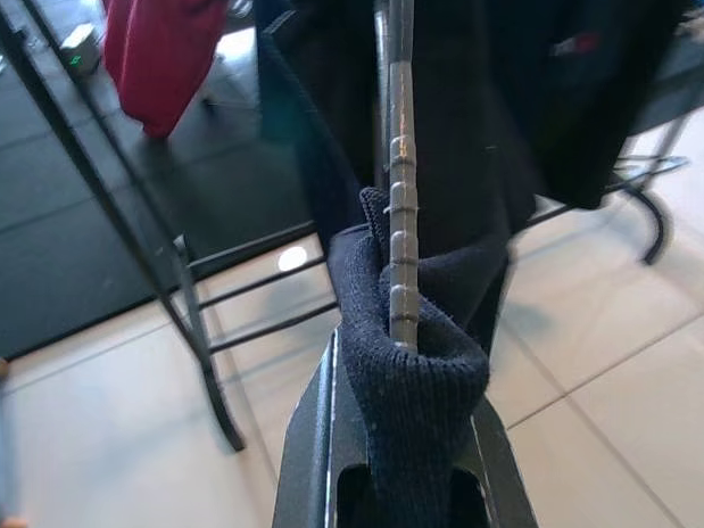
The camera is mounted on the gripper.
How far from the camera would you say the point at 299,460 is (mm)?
68

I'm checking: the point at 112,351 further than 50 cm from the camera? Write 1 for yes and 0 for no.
1

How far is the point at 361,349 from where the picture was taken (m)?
0.066

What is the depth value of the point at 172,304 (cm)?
69.2

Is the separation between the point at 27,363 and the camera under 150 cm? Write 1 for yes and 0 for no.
1

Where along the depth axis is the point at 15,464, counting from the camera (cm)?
88.6

